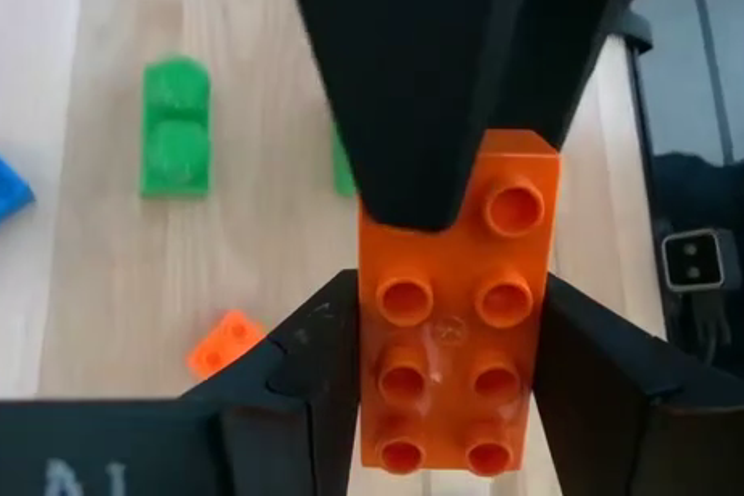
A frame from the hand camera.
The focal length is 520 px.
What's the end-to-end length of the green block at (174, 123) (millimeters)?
63 millimeters

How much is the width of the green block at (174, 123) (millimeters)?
29 millimeters

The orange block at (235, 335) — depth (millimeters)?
238 millimeters

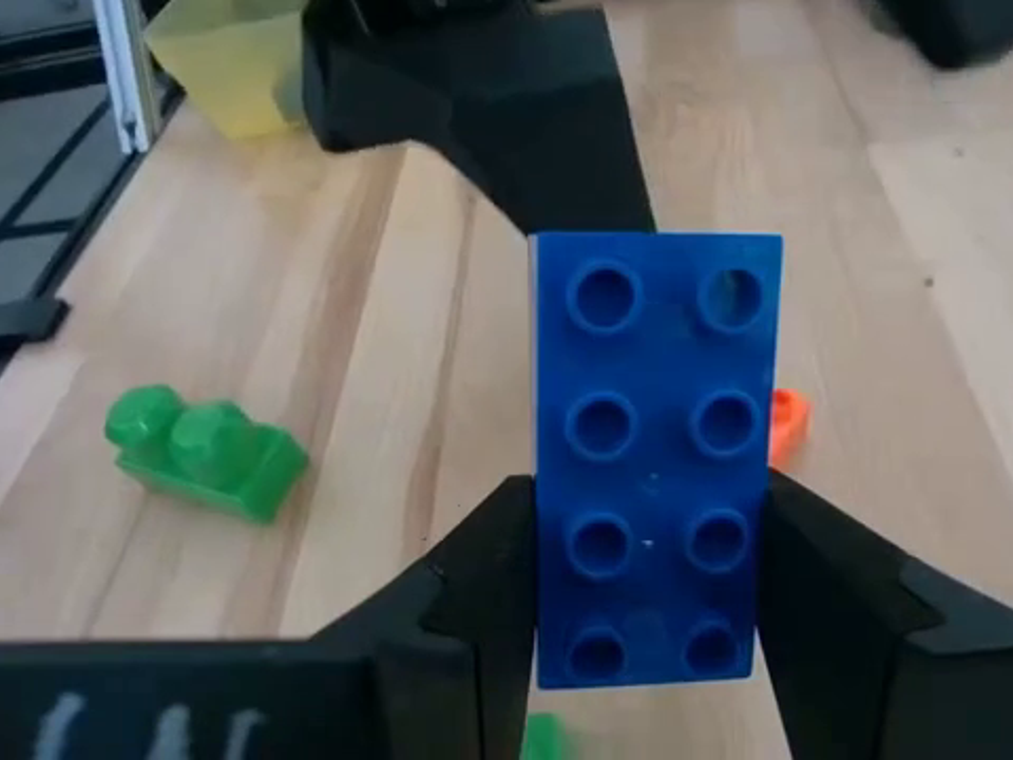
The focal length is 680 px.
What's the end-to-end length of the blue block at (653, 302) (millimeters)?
58 millimeters

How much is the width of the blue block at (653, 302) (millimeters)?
30 millimeters

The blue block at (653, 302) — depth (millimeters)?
85 millimeters

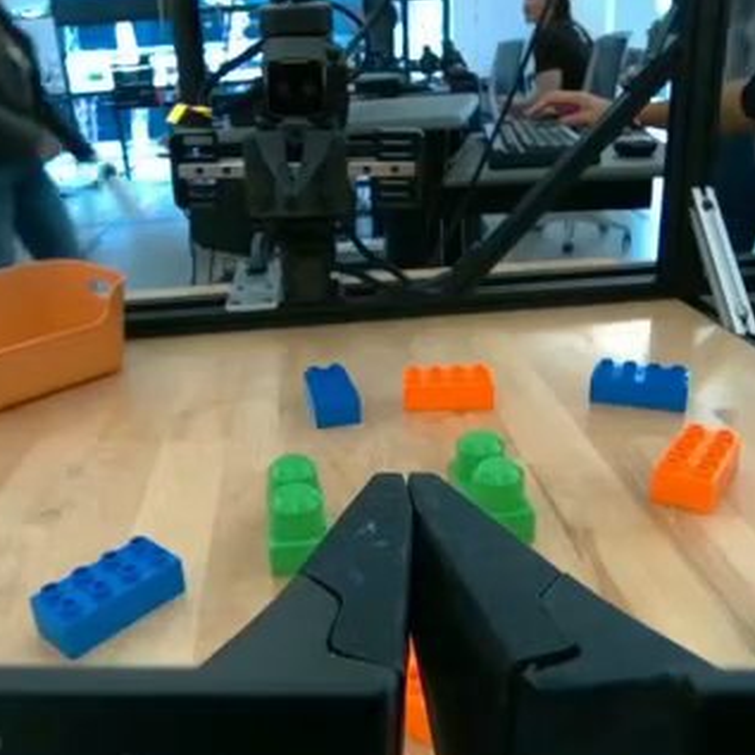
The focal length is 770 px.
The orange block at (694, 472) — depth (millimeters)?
409 millimeters

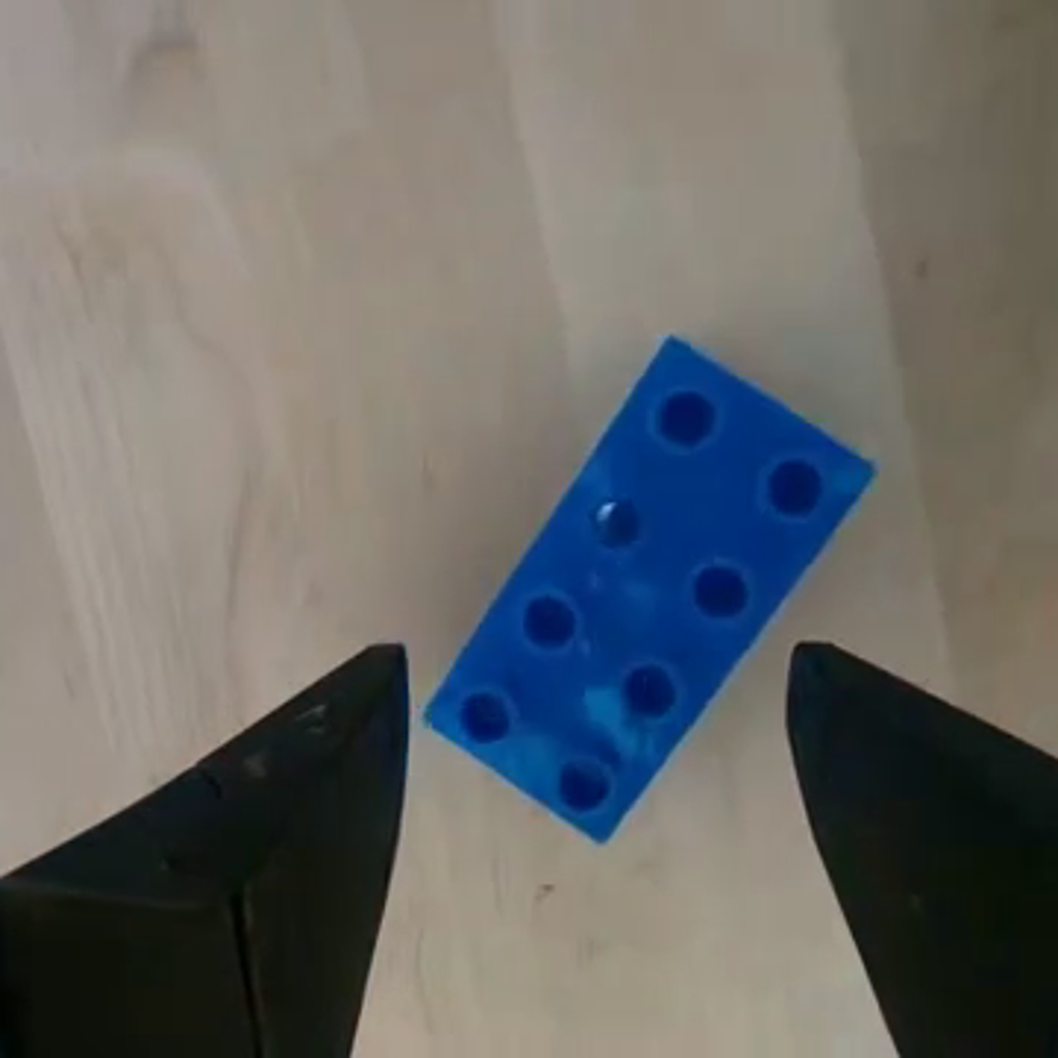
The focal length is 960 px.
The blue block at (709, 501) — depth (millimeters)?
118 millimeters

